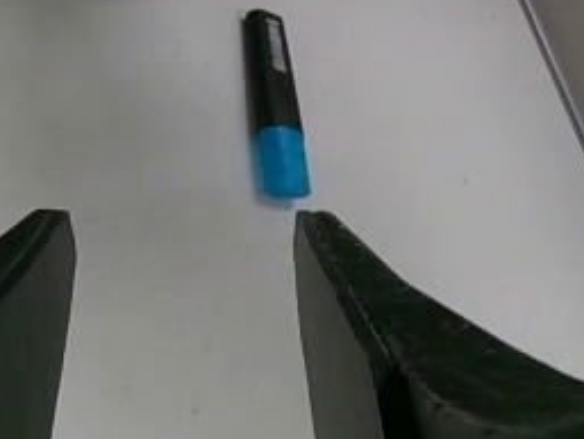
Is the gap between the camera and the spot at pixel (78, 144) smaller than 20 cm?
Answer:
no
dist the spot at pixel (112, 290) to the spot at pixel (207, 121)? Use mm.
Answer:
around 108 mm
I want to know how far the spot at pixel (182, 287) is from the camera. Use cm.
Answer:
around 39.1 cm
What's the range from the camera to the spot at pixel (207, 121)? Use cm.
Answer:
around 43.4 cm
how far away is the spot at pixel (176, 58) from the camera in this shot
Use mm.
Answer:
around 432 mm
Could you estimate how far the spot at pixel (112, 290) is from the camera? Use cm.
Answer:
around 36.5 cm
